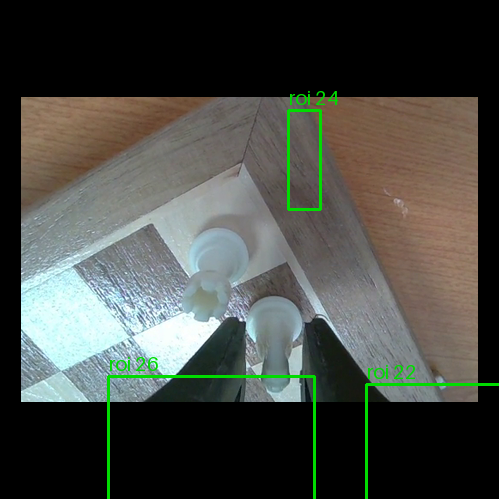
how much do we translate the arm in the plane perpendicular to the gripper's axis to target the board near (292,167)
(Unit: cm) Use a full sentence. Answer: Lining the jaws up with the board near (292,167) requires a translation of 0.4 cm to the right and 4.3 cm up.
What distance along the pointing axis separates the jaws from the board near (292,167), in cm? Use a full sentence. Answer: Projected onto the approach axis, the distance from the fingertips to the board near (292,167) comes to 2.1 cm.
